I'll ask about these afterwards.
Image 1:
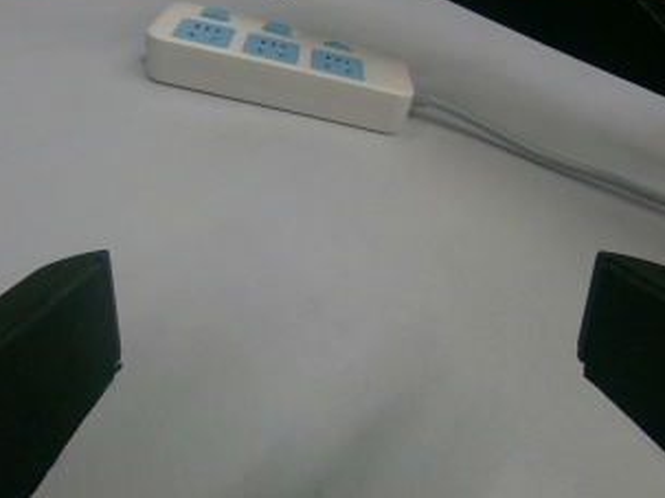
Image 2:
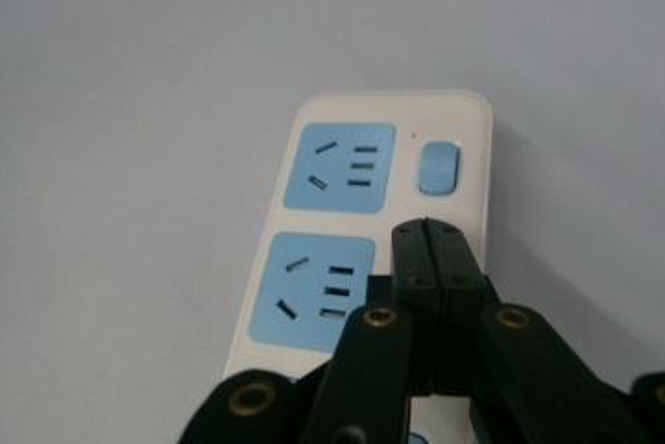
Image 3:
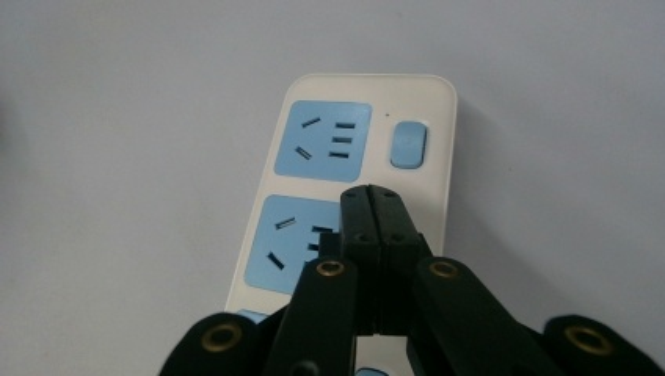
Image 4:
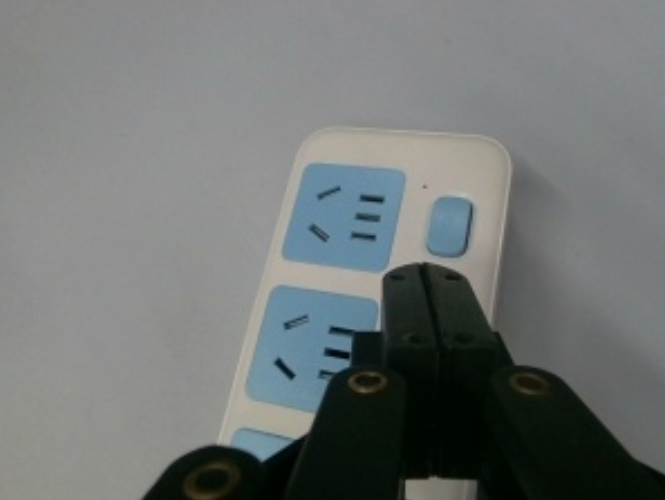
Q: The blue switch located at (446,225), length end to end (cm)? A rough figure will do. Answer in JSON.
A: {"estimate_cm": 2}
